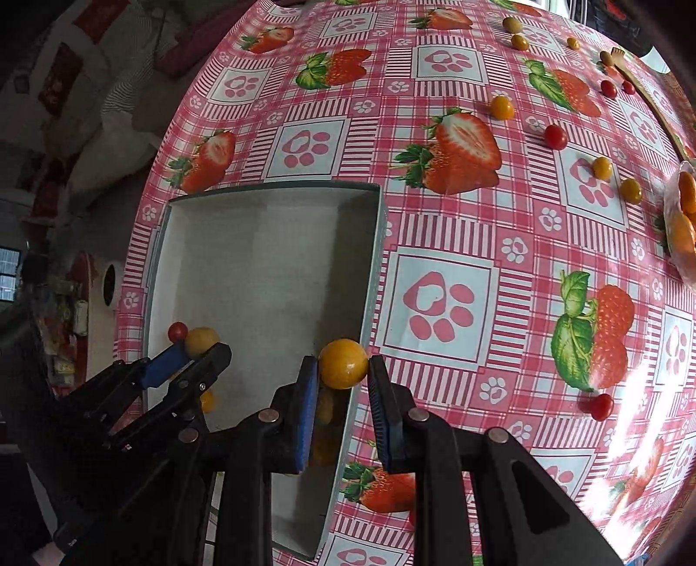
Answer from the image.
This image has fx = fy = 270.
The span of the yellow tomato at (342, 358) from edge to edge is 2.1 cm.
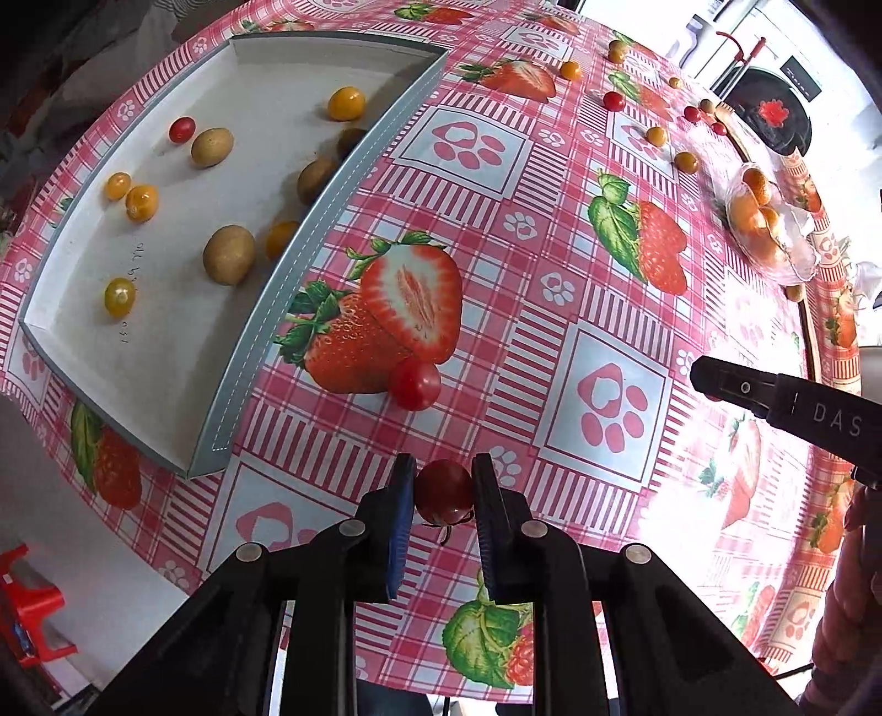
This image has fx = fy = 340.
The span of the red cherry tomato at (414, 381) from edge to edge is 2.1 cm.
